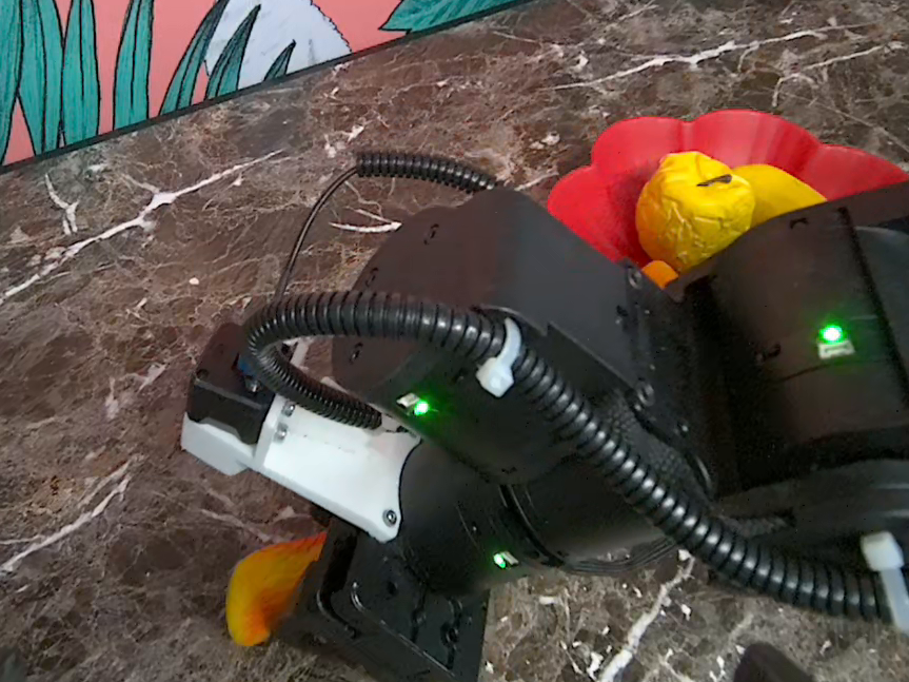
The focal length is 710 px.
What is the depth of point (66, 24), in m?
0.54
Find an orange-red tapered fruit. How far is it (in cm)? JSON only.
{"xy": [265, 593], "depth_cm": 32.5}
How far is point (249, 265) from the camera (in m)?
0.50
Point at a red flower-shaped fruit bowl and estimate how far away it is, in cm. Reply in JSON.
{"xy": [599, 161], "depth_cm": 50.5}
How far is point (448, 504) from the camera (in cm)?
22.6
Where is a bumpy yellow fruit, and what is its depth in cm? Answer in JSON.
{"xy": [692, 203], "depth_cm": 43.3}
